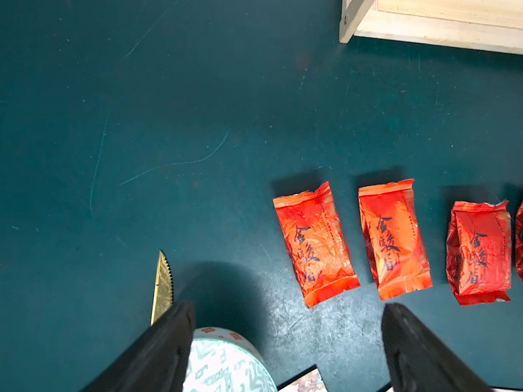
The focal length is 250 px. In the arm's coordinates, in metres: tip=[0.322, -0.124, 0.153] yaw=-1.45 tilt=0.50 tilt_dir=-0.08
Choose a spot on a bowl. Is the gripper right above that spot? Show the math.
Bowl: pixel (222, 372)
Spot straight below the gripper: (272, 237)
Error right in the picture ≈ -0.046 m
Error up in the picture ≈ -0.115 m
Picture right, in the arm's axes = (cos(yaw), sin(yaw)) = (cos(-1.45), sin(-1.45)) = (0.121, -0.993)
Picture up, in the arm's axes = (-sin(yaw), cos(yaw)) = (0.993, 0.121)
Move = error right × picture right + error up × picture up = -0.046 × (0.121, -0.993) + (-0.115) × (0.993, 0.121) = (-0.120, 0.032) m
Goal = tip + move = (0.322, -0.124) + (-0.120, 0.032) = (0.202, -0.092) m
Distance to move = √((-0.120)² + 0.032²) = 0.124 m
Lined up (within 0.02 m)? 0.124 ≥ 0.02, so no
